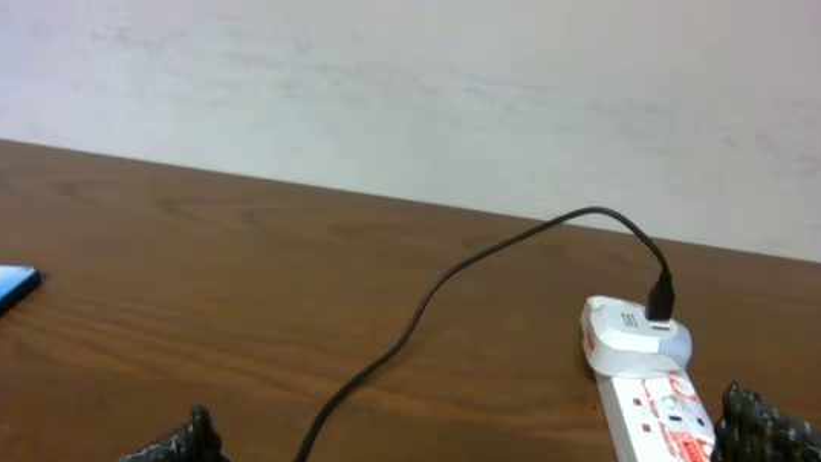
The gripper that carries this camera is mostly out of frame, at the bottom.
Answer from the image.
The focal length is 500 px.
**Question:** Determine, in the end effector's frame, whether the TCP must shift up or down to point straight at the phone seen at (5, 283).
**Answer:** down

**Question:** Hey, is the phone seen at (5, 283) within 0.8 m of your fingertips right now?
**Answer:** yes

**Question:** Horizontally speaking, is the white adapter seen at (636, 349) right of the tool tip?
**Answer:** yes

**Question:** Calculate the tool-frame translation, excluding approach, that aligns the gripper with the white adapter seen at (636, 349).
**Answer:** 116 mm right, 110 mm down

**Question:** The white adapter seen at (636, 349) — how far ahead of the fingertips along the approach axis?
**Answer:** 204 mm

